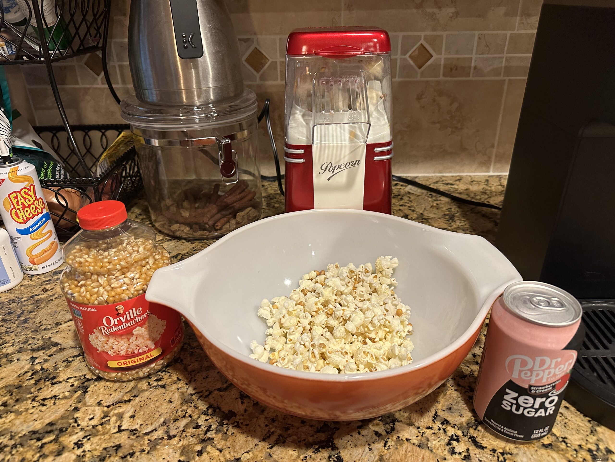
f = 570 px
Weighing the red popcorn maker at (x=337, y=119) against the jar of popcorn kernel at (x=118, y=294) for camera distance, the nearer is the jar of popcorn kernel.
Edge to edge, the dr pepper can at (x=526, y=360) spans 2.7 inches.
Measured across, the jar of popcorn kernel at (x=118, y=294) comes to 3.9 inches.
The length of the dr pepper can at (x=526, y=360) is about 4.7 inches.
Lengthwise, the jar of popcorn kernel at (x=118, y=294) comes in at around 6.4 inches.
